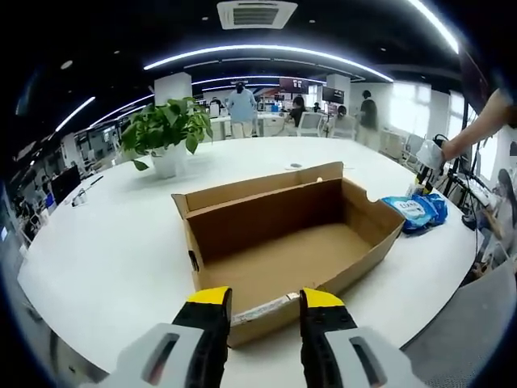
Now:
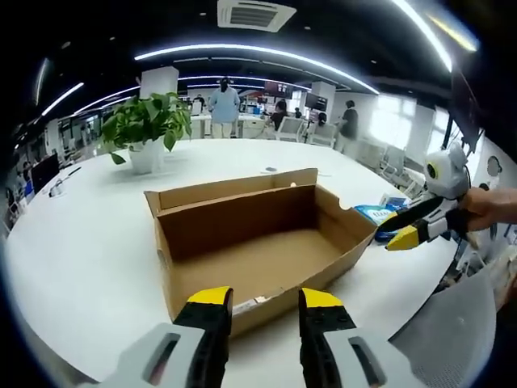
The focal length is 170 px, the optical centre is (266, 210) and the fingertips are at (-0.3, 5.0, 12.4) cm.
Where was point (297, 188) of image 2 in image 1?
[324, 183]
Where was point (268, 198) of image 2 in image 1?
[295, 194]
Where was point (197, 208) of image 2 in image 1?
[225, 207]
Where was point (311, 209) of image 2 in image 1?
[338, 203]
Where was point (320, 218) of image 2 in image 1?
[348, 212]
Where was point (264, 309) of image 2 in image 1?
[295, 306]
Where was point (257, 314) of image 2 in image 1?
[290, 311]
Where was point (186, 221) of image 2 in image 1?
[214, 221]
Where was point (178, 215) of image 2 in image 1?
[206, 216]
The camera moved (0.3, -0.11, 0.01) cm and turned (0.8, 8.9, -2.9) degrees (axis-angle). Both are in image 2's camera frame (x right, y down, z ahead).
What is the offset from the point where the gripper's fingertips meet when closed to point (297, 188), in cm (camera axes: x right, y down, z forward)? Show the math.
Same point in image 1: (324, 183)
Lens distortion: small
Corrected for the turn = (324, 183) rotated by (-0.8, -8.9, 2.9) degrees = (297, 189)
Shift in y = 189 - 188 = 1 px, too small to triangulate
Depth: about 30.9 cm
Right of the camera: about 5.8 cm
Down from the camera: about -3.9 cm
From the fingertips = (right, down, depth) - fingertips = (5.8, -3.9, 30.9) - (-0.3, 5.0, 12.4) = (6.1, -8.9, 18.5) cm
Is that point where the fingertips would close? no
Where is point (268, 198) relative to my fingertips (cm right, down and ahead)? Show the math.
Same point in image 1: (295, 194)
Lens distortion: small
Corrected for the turn = (295, 194) rotated by (-0.8, -8.9, 2.9) degrees = (269, 197)
Shift in x = 269 - 268 = 1 px, too small to triangulate
Depth: about 28.3 cm
Right of the camera = (x - centre x) * depth / focal length = (268 - 266) * 28.3 / 170 = 0.3 cm
Down from the camera = (y - centre y) * depth / focal length = (198 - 210) * 28.3 / 170 = -2.0 cm
From the fingertips = (right, down, depth) - fingertips = (0.3, -2.0, 28.3) - (-0.3, 5.0, 12.4) = (0.6, -7.0, 15.9) cm
Is that point where the fingertips would close? no
